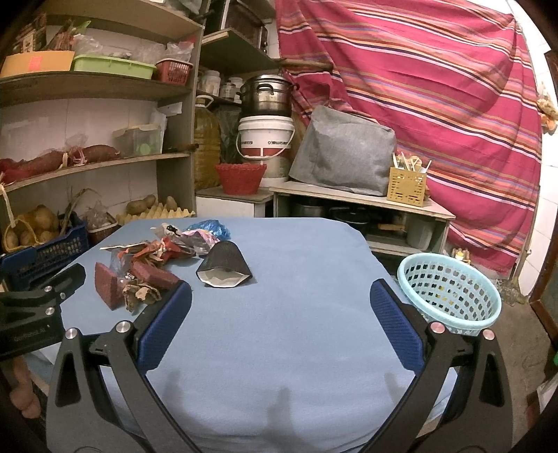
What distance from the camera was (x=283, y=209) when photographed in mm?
953

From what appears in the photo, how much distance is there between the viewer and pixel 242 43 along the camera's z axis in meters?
0.758

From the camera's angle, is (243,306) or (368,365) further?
(243,306)

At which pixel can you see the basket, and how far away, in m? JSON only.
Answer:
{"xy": [450, 296], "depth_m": 0.380}

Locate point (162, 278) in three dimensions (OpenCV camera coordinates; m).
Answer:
(-0.171, 0.083, 0.276)

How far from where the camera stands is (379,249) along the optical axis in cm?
81.5

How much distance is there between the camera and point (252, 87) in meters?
0.941

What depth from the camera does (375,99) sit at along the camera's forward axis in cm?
95.2

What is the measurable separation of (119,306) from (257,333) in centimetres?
22.7

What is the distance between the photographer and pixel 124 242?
1.547 ft

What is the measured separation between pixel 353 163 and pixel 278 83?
56.3 cm

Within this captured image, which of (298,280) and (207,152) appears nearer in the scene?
(298,280)

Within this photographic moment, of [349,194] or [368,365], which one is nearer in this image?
[368,365]

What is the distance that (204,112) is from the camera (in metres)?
0.952

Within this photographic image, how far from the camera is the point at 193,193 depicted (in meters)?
0.909

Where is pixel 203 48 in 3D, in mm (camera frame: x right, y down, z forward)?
(-369, -849, 750)

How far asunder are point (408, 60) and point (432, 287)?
115.7cm

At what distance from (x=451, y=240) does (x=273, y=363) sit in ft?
4.316
